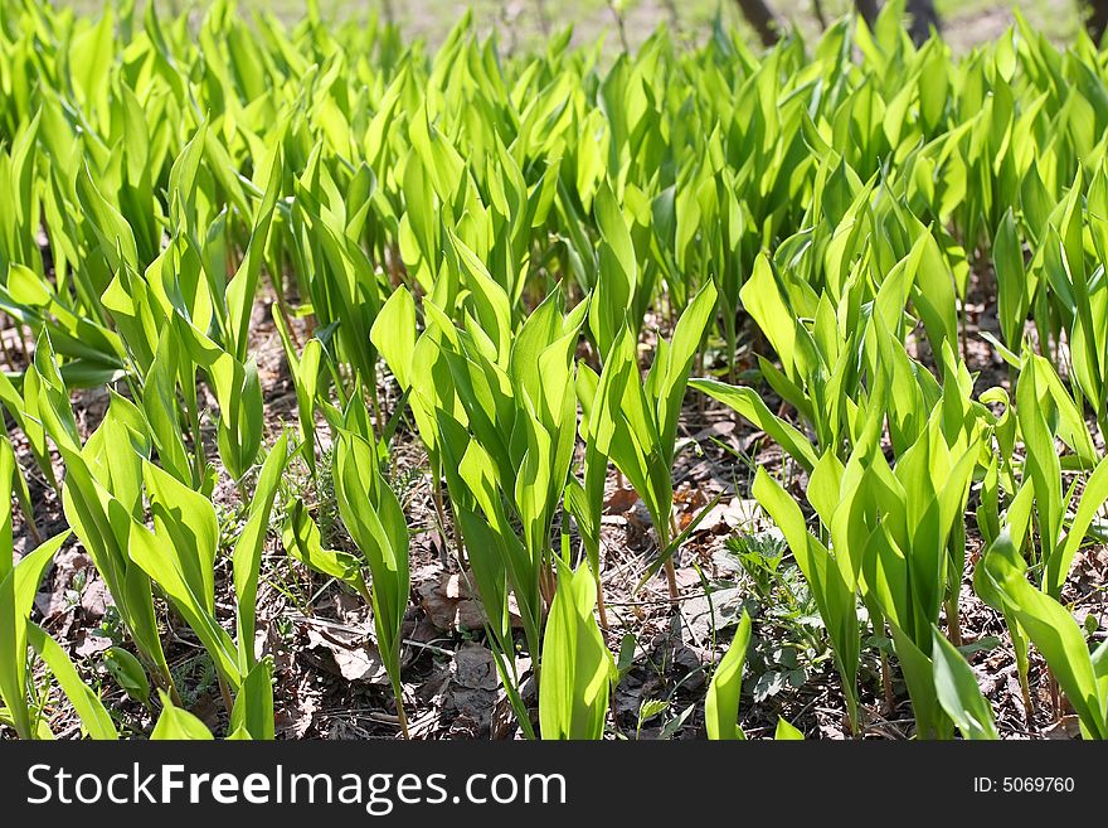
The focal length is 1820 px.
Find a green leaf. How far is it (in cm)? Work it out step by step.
Pixel: (728, 688)
Opposite edges: (717, 739), (744, 610)
Size in pixels = √((744 - 717)² + (739 - 610)²) = 132 px
Actual size ≈ 5.7 cm
Distance from the camera = focal length × actual size / size in pixels = 1820 × 5.7 / 132 = 78.6 cm
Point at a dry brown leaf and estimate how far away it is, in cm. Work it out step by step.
Pixel: (351, 657)
Opposite edges: (307, 630), (388, 679)
Size in pixels = √((388 - 307)² + (679 - 630)²) = 95 px
Actual size ≈ 5.2 cm
Distance from the camera = focal length × actual size / size in pixels = 1820 × 5.2 / 95 = 99.6 cm
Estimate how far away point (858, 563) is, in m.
0.840
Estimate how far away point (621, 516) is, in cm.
110.9
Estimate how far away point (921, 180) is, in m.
1.149
